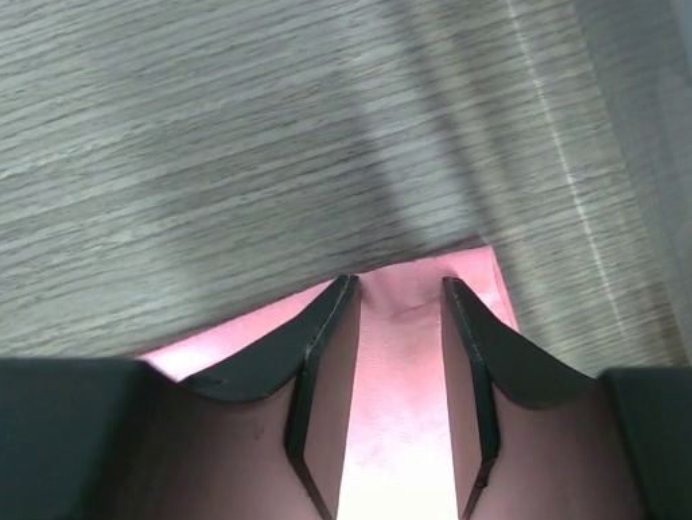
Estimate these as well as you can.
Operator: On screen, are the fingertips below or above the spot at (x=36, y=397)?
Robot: above
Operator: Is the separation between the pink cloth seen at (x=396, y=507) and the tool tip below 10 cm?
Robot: yes
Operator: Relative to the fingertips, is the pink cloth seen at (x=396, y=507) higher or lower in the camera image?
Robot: lower
